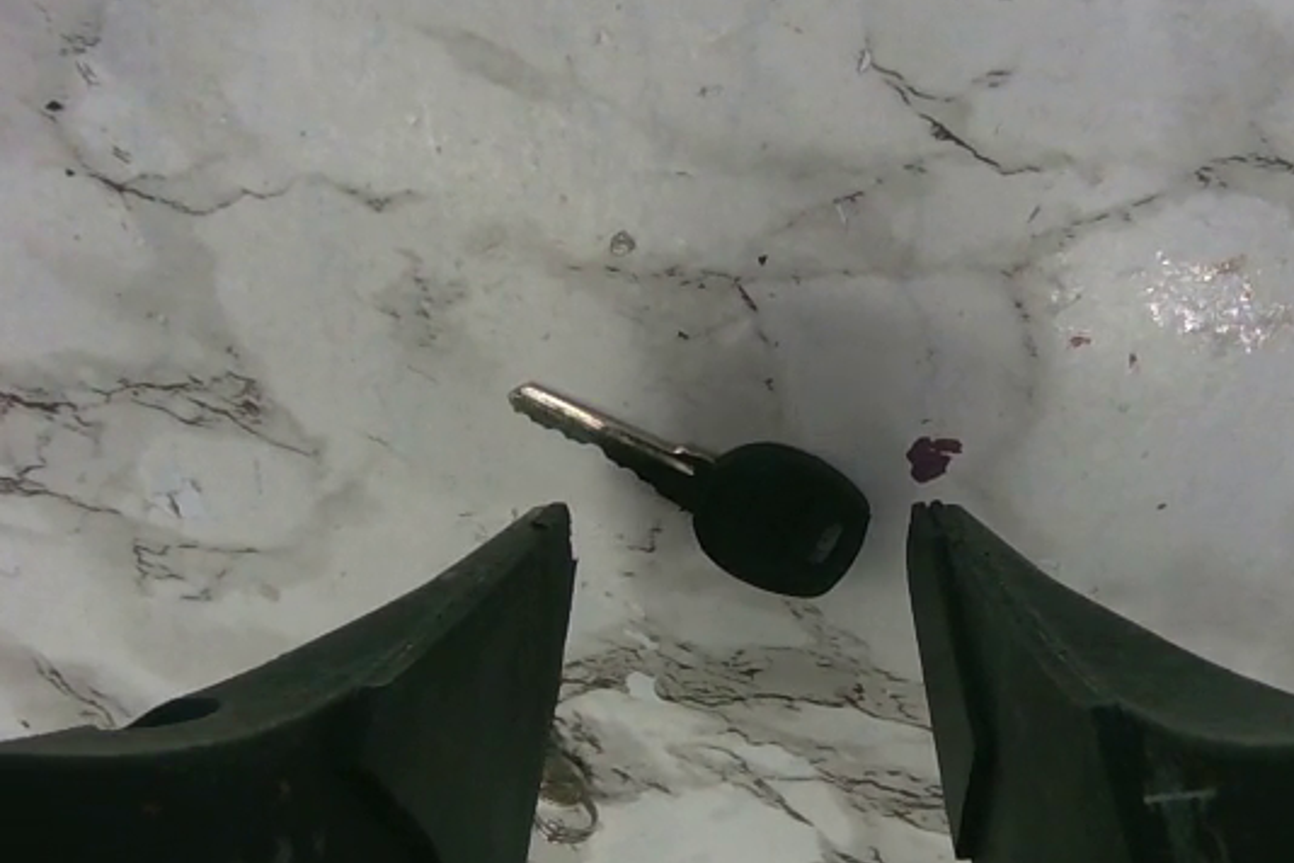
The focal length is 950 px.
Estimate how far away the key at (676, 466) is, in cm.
16.2
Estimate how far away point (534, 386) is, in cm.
16.0
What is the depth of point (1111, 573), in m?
0.164
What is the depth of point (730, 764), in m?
0.195
